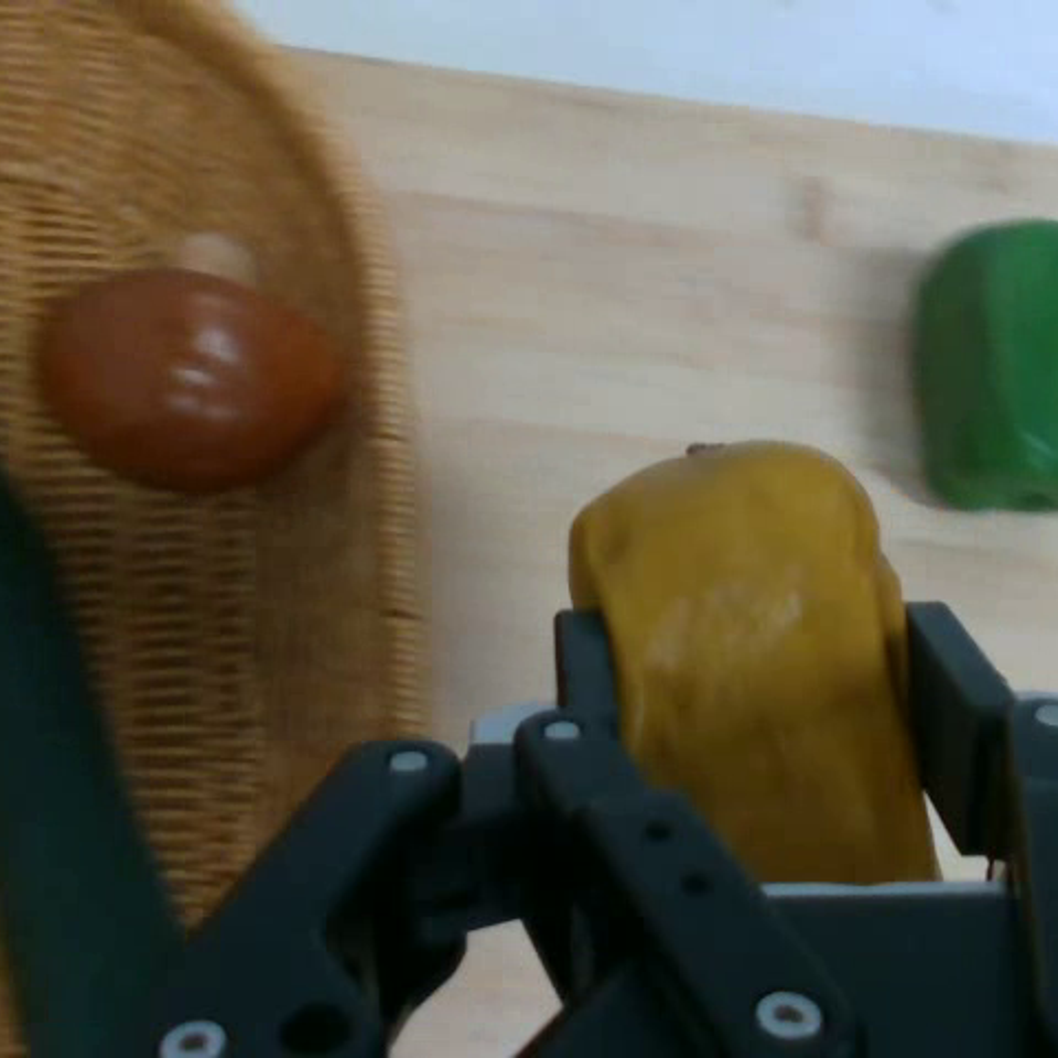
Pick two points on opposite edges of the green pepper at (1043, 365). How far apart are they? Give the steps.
Physical span: about 8.5 cm
Edge pixels: (1043, 219), (1043, 512)
Span in the image = 512 - 219 = 293 px
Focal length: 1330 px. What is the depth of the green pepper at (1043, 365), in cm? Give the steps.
Depth = focal length * physical span / span in the image = 1330 * 8.5 / 293 = 38.6 cm
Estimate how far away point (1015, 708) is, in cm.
14.5
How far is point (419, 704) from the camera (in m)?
0.317
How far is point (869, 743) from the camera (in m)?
0.175
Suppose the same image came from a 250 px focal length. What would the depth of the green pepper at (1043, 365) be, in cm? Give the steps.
Depth = focal length * physical span / span in the image = 250 * 8.5 / 293 = 7.3 cm
